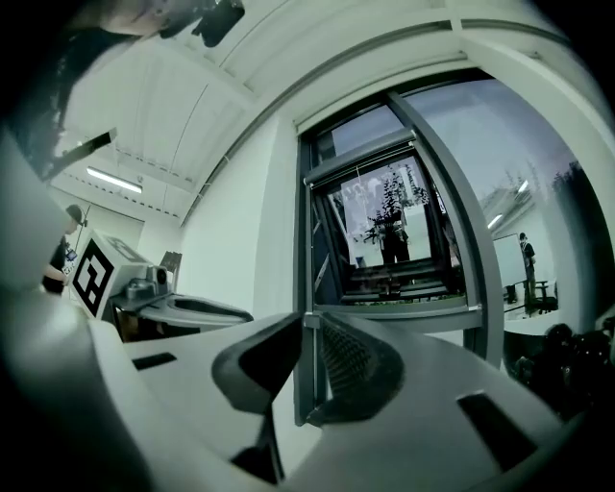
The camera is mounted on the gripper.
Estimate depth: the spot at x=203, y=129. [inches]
48.8in, roughly.
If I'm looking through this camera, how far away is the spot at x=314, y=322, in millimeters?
Maybe 640mm.
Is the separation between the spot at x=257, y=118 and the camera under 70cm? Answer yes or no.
No
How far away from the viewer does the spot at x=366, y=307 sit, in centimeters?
It's 52.6cm away.
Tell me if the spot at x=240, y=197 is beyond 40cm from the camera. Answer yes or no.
Yes
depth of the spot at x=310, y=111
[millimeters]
About 992mm.
